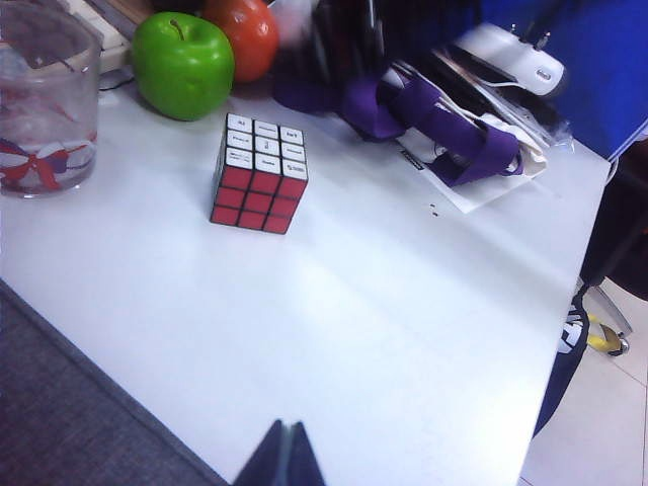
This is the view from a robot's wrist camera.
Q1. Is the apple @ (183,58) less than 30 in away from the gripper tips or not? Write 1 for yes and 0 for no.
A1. 1

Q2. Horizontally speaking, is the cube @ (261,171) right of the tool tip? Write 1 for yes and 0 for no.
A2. 0

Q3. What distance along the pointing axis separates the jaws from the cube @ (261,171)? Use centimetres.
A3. 21.3 cm

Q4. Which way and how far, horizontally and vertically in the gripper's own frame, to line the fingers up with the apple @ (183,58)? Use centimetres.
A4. left by 10.3 cm, up by 3.5 cm

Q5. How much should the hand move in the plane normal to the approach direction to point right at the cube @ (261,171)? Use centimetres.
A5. left by 3.8 cm, down by 2.2 cm

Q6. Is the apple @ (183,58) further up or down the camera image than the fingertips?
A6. up

